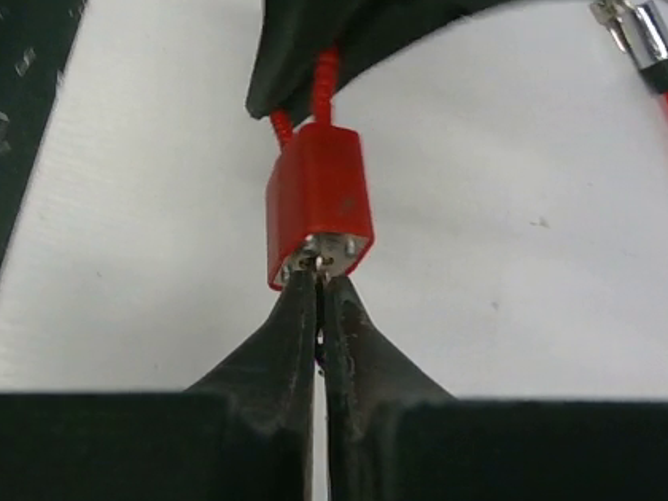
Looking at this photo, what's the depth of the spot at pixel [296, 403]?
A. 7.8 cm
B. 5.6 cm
A
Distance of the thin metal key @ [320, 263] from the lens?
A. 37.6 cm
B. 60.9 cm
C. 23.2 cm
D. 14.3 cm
D
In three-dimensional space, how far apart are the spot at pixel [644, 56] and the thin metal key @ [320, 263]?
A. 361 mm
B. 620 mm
A
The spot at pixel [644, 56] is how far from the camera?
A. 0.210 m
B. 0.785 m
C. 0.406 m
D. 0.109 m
C
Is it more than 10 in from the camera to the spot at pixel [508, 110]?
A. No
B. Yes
B
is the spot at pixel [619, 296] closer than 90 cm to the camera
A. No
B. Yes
B
